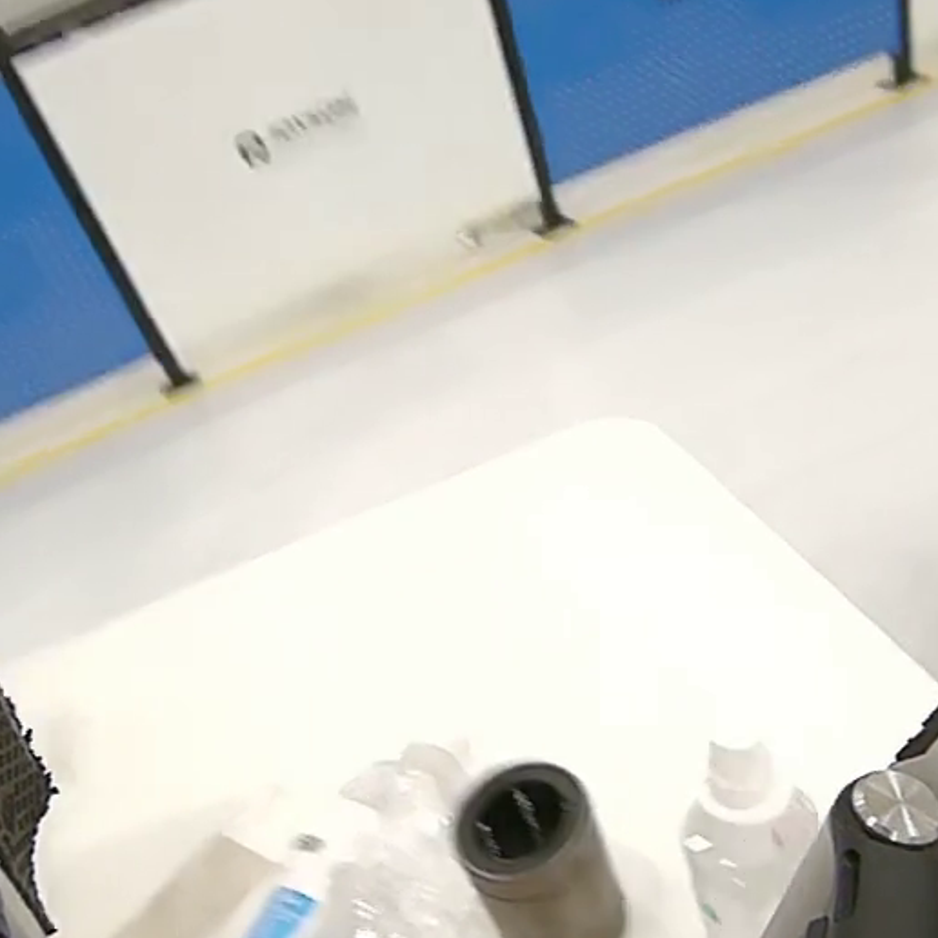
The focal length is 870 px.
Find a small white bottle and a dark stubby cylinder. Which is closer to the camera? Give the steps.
Small white bottle: pixel (742, 840), depth ≈ 24.0 cm
Dark stubby cylinder: pixel (546, 878), depth ≈ 28.3 cm
Comparison: 24.0 < 28.3
Answer: small white bottle
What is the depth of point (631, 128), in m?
3.072
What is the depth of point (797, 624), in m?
0.440
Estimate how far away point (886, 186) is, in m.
2.702
